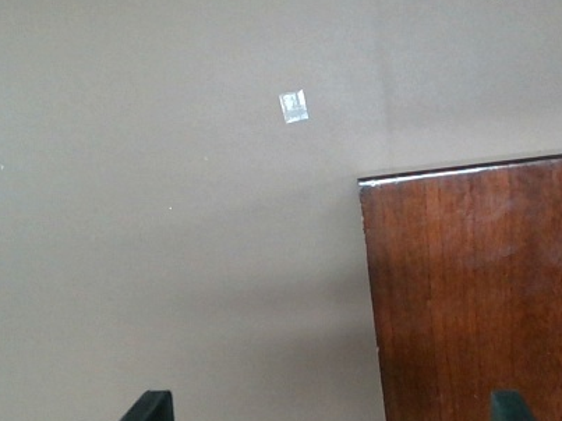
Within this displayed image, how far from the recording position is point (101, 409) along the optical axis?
615 millimetres

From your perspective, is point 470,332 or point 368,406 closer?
point 470,332

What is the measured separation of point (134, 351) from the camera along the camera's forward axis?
60.4 cm

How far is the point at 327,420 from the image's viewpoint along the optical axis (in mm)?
577

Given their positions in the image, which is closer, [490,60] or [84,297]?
[490,60]

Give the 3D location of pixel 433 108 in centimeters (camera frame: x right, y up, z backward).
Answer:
(15.4, 10.4, -53.6)

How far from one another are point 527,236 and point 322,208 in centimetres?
25.7

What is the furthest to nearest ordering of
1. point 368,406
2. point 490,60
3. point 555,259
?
point 368,406 → point 490,60 → point 555,259

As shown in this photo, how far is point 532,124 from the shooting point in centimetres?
52.2

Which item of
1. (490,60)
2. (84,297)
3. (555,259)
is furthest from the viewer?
(84,297)

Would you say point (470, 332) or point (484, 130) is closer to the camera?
point (470, 332)

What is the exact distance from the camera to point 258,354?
0.583 metres

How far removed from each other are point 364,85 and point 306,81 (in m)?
0.060

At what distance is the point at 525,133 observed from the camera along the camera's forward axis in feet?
1.717

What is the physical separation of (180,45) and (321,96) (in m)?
0.153

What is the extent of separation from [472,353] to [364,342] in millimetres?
229

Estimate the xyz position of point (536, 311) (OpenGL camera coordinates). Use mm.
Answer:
(167, -66, -335)

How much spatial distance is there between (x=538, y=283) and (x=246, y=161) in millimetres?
326

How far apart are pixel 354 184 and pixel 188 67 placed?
208 millimetres

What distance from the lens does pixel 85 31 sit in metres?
0.583

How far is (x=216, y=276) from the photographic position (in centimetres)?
58.4

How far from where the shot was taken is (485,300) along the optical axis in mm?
339

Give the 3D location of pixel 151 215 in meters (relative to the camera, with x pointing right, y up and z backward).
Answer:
(-0.135, -0.006, -0.589)
